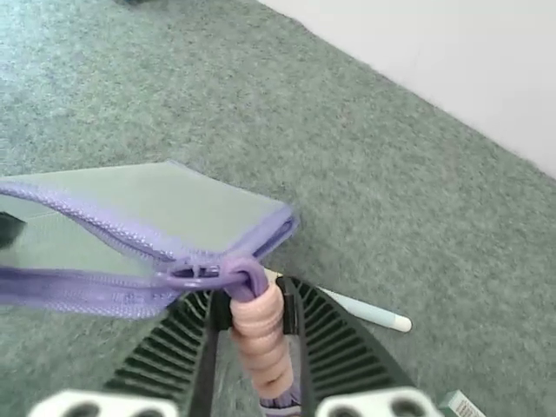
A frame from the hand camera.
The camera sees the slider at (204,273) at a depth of 11.8 cm.
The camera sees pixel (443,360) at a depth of 30.4 cm.
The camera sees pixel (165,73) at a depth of 41.9 cm.
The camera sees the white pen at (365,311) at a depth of 30.4 cm.
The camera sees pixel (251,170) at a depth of 36.9 cm.
